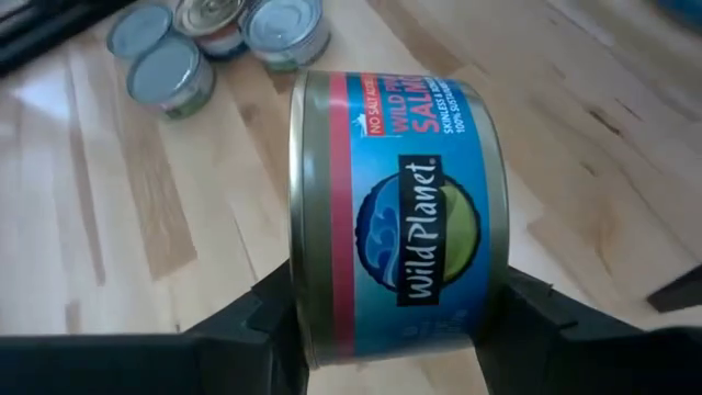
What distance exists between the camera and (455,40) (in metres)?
0.339

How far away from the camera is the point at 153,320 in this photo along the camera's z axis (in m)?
0.296

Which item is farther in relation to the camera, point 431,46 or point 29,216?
point 29,216

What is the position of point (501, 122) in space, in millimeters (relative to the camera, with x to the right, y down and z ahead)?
(121, -66, 295)

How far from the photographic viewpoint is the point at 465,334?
8.2cm

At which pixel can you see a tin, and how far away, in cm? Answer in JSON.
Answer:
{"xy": [397, 209], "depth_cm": 7.2}

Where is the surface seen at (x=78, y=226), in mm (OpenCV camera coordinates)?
(-282, 26, 356)

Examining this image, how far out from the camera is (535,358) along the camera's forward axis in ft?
0.218

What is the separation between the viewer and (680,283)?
22.2 cm

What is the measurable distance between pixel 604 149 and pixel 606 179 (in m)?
0.025

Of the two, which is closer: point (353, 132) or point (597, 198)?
point (353, 132)

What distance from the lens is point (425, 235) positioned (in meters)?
0.072

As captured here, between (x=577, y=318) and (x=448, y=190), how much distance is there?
33mm

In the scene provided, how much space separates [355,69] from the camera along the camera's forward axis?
0.353 metres

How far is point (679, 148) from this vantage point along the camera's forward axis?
0.255 meters

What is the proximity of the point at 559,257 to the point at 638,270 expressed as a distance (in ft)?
0.155

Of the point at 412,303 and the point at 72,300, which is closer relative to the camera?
the point at 412,303

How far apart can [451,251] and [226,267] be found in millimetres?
265
